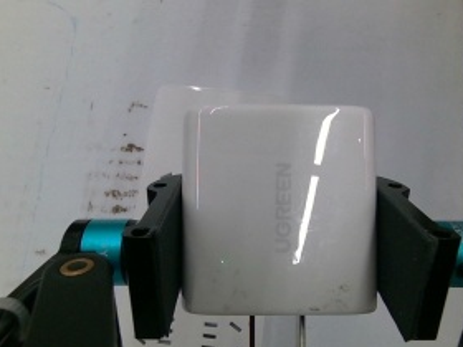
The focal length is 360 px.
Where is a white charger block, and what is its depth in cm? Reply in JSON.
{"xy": [278, 164], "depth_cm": 7.7}
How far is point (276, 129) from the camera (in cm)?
7.8
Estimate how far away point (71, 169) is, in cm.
25.8
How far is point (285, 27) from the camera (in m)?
0.277
